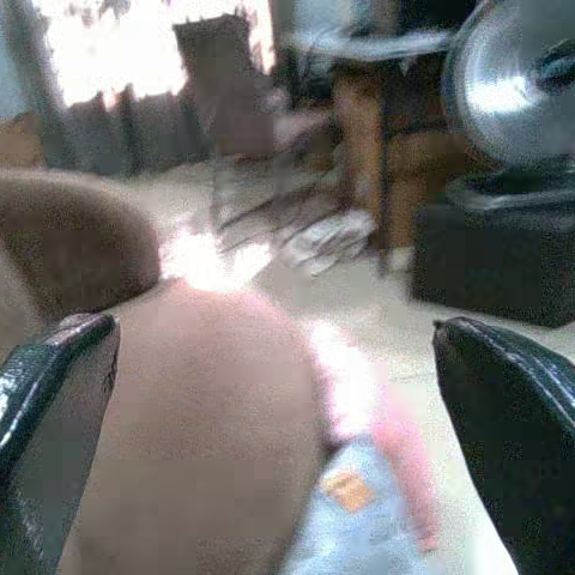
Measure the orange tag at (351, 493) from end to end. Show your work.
Physical size ≈ 4.6 cm
Edge pixels: (333, 475), (363, 505)
Size in the image = √((363 - 333)² + (505 - 475)²) = 42 px
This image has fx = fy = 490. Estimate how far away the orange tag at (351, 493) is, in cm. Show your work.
Depth = focal length · physical size / size in the image = 490 · 4.6 / 42 = 53.7 cm
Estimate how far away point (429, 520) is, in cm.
78.9
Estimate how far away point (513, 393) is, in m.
0.08
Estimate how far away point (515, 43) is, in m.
1.11
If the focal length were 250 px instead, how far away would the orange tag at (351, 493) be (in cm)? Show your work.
Depth = focal length · physical size / size in the image = 250 · 4.6 / 42 = 27.4 cm
